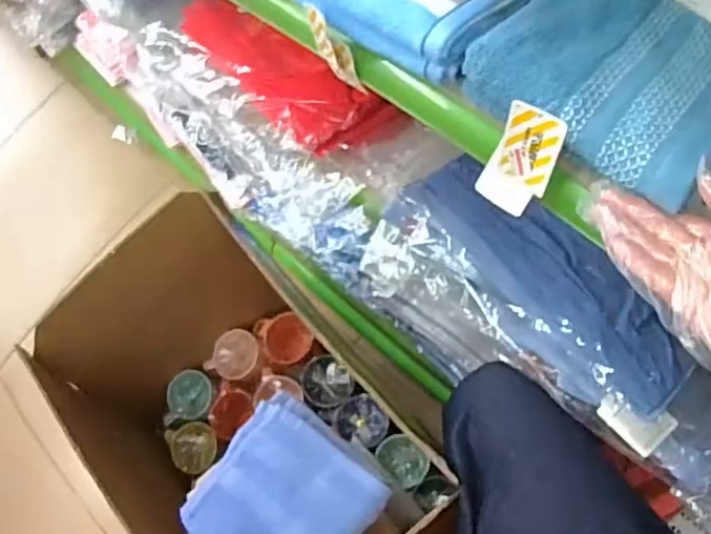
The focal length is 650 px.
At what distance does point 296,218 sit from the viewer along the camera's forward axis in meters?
0.805

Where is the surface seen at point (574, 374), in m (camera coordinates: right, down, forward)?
(0.216, 0.107, 0.613)

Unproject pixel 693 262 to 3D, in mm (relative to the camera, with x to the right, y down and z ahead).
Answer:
(202, -5, 353)

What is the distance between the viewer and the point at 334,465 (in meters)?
0.662

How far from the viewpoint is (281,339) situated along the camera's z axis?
1.089m

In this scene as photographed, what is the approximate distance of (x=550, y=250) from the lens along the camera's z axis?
0.657m

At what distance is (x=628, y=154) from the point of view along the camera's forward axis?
1.239 ft

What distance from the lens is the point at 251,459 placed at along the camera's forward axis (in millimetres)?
680

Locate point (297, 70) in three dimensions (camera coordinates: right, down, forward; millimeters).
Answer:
(-82, -252, 817)

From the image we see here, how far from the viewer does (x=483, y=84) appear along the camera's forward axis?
0.420 meters

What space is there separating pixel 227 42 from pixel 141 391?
23.18 inches

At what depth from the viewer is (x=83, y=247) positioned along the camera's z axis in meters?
1.479

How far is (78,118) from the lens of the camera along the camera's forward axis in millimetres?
1567
